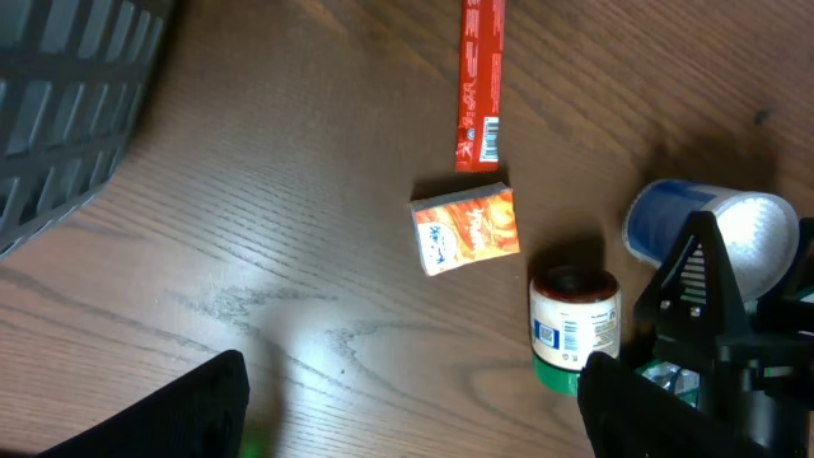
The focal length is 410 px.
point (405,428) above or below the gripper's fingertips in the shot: below
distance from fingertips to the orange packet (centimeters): 20.6
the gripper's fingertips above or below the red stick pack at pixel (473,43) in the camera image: below
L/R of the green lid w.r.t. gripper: right
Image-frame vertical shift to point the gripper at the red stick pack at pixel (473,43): up
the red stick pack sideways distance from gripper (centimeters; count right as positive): 4.4
